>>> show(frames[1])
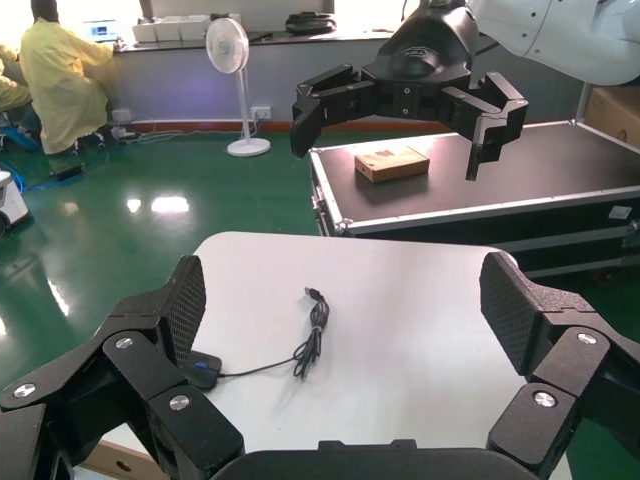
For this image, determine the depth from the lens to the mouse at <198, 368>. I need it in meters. The mouse at <198, 368> sits about 0.58 meters away.
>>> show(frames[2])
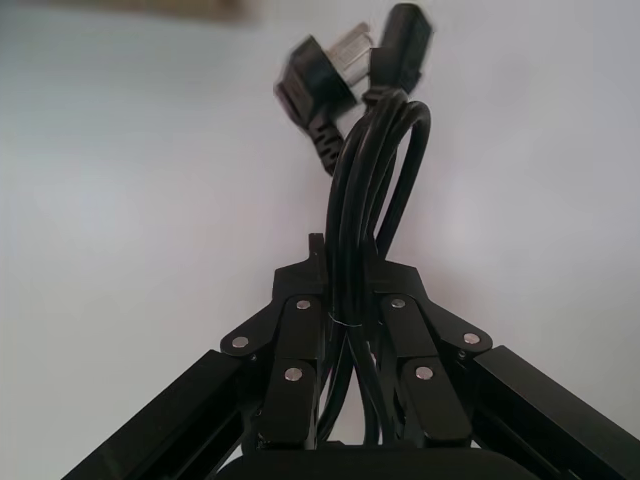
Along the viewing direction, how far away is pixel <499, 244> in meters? I'd say 0.25 meters.
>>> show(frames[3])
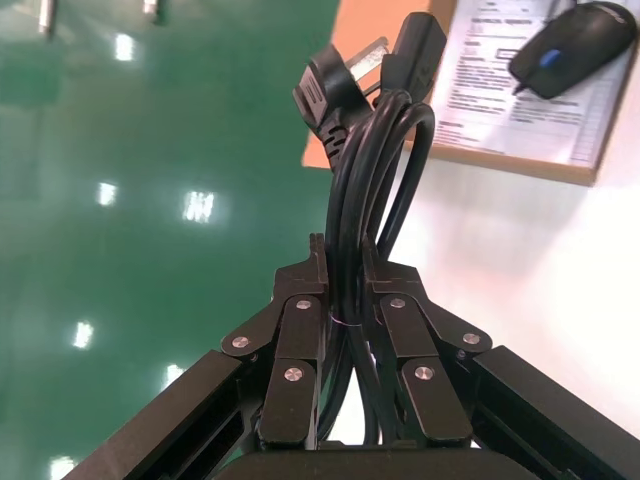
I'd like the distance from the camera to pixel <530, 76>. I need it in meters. Pixel <530, 76> sits about 0.39 meters away.
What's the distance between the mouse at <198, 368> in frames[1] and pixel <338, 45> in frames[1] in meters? They're about 3.03 meters apart.
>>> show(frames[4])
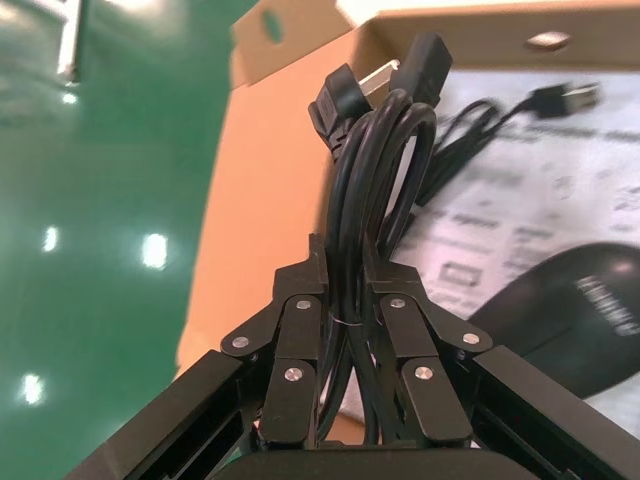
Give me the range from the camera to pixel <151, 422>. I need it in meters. Maybe 0.08 meters.
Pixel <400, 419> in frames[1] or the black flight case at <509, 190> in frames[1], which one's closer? It's pixel <400, 419> in frames[1].
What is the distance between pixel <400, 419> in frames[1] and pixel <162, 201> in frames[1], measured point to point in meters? It's about 2.37 meters.
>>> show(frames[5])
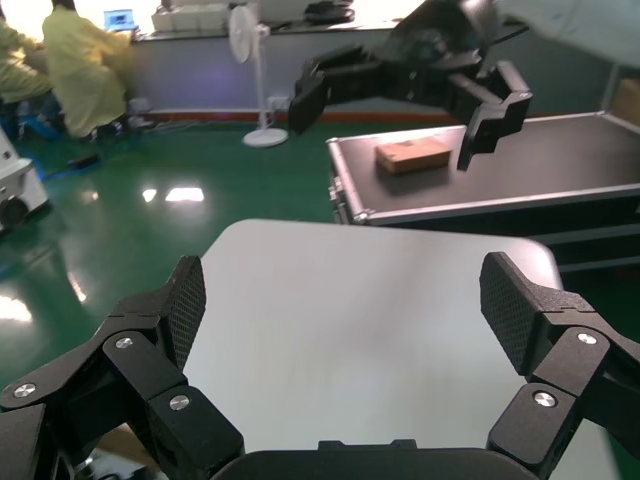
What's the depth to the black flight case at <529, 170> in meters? 1.52 meters from the camera.
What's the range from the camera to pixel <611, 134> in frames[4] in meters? 0.22 meters from the camera.
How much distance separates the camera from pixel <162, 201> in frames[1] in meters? The camera is 2.59 meters from pixel <162, 201> in frames[1].
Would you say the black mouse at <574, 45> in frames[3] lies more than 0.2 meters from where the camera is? Yes
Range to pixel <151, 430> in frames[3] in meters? The depth is 0.08 meters.
